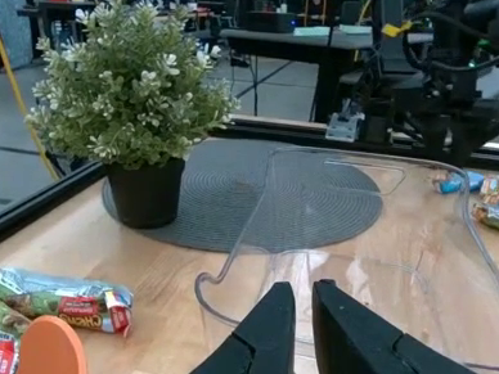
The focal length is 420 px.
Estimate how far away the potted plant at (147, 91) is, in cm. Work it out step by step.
Real size ≈ 14.6 cm
Endpoints: (79, 158), (195, 45)
Apparent size = √((195 − 79)² + (158 − 45)²) = 162 px
Depth = focal length × real size / apparent size = 420 × 14.6 / 162 = 37.9 cm
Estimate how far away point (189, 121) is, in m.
0.378
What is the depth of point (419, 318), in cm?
35.6
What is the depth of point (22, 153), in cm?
303.8
